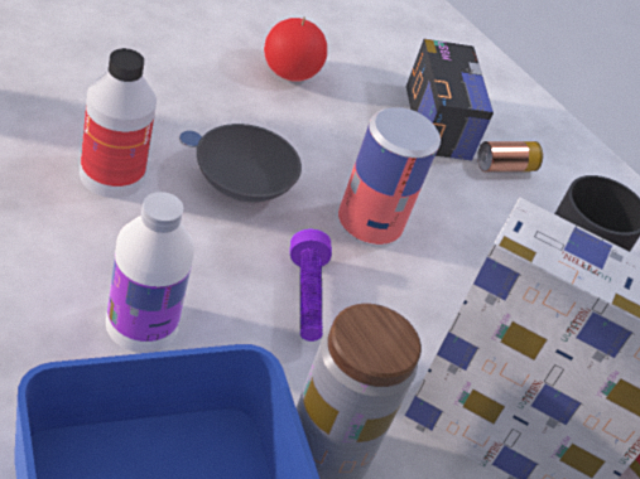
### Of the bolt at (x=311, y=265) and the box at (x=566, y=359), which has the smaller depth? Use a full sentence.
In this photo, of the bolt at (x=311, y=265) and the box at (x=566, y=359), the one closer to the camera is the box.

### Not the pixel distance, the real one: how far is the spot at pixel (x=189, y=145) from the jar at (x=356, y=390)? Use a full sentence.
distance from the spot at pixel (x=189, y=145) to the jar at (x=356, y=390) is roughly 41.2 cm

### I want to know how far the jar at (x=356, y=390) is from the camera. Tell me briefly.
The jar at (x=356, y=390) sits 69.5 cm from the camera.

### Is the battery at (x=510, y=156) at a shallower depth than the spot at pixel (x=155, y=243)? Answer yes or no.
no

